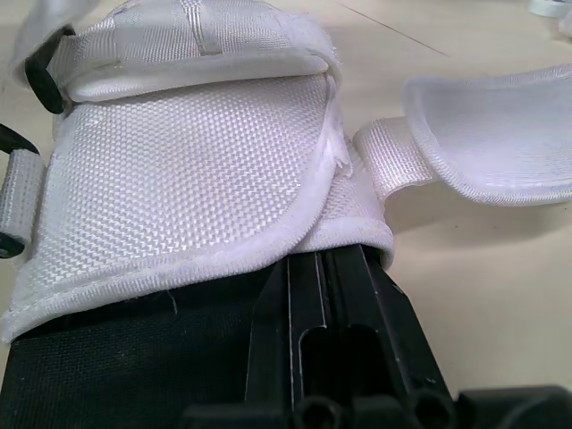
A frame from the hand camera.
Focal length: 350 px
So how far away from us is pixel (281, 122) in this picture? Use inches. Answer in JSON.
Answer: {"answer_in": 3.8}
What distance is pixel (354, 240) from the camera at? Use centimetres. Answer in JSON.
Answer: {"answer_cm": 7.6}
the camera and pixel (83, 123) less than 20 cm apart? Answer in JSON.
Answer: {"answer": true}
